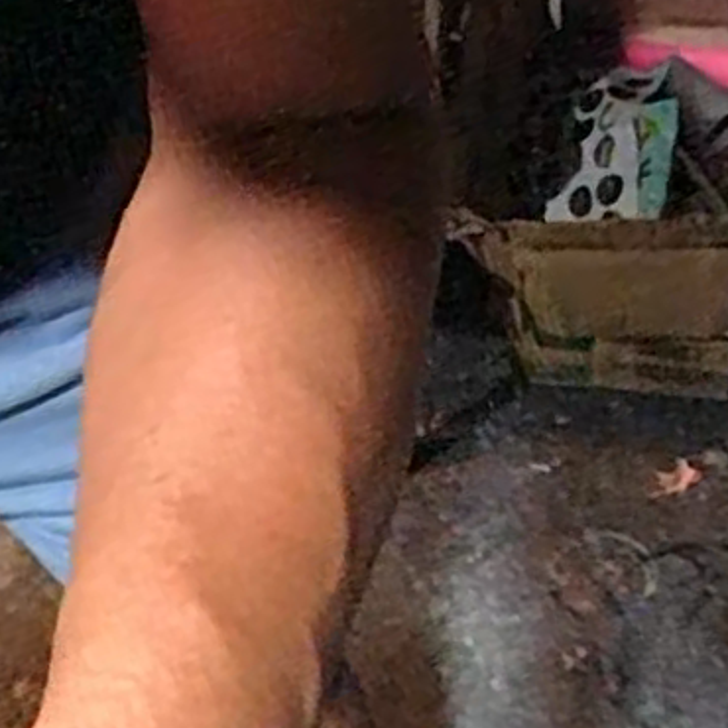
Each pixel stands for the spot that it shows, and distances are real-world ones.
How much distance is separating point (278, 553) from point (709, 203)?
3.407 feet

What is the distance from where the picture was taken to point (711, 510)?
1.262 metres

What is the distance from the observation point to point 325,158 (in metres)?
0.307

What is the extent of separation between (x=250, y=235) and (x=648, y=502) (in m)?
1.048

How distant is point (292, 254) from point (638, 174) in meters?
0.978

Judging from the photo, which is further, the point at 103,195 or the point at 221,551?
the point at 103,195

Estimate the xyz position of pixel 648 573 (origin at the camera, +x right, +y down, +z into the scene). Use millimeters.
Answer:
(281, 207, 1205)

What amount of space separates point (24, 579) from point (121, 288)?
1057 mm

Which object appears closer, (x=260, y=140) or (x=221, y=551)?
(x=221, y=551)

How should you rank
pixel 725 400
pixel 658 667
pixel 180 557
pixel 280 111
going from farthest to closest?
pixel 725 400 > pixel 658 667 > pixel 280 111 > pixel 180 557

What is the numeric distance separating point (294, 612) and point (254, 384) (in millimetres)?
53

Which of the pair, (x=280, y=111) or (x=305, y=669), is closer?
(x=305, y=669)

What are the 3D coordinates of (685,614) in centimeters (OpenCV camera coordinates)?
(31.1, 24.2, 117.7)

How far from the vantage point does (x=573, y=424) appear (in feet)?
4.396

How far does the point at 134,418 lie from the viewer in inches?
11.11

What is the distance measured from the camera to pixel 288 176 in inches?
12.05

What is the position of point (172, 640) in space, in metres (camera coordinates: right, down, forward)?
(-0.037, 0.053, 0.240)

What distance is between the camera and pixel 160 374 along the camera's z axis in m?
0.283

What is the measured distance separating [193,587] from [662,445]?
3.627 ft

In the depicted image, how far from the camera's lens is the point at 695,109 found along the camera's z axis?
4.189 ft

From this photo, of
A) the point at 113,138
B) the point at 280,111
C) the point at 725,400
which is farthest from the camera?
the point at 725,400

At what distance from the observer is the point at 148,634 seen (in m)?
0.241

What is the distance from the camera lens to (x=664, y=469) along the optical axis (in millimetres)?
1283
